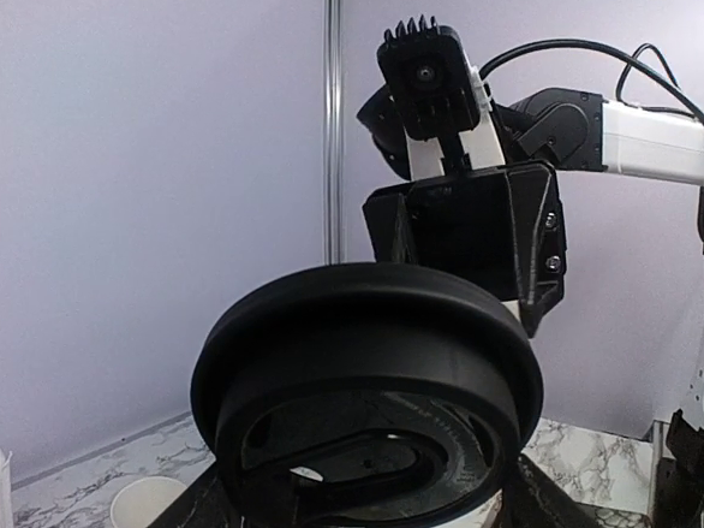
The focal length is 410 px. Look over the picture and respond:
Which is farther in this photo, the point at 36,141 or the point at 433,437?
the point at 36,141

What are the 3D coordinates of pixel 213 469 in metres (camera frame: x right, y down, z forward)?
(-0.033, 0.047, 0.082)

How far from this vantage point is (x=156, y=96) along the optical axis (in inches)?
22.42

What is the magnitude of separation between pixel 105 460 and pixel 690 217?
988mm

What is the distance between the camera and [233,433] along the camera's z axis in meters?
0.074

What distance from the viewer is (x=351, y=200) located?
91.3cm

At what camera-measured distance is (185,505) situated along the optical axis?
2.72 inches

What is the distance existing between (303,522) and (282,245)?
2.476 feet

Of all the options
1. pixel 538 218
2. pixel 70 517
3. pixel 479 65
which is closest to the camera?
pixel 538 218

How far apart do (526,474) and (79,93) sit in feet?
2.172

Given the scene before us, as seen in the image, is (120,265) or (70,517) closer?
(70,517)

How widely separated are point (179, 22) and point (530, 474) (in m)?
0.752

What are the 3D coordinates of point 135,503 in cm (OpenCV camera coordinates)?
(-21.7, 23.5, 31.5)

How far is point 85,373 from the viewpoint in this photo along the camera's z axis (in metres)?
0.526

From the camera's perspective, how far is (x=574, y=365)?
2.103ft

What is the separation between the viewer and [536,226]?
0.472ft

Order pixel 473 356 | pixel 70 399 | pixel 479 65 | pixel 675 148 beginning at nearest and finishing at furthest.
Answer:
pixel 473 356 → pixel 675 148 → pixel 70 399 → pixel 479 65

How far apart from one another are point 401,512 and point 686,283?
2.174 ft

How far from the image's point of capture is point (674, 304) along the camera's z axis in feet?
1.681

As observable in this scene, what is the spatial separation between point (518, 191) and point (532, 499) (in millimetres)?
127

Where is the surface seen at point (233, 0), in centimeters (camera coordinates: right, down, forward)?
(-22.8, -49.8, 63.8)

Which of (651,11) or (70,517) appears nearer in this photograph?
(70,517)

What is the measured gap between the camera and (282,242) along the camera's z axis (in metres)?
0.825
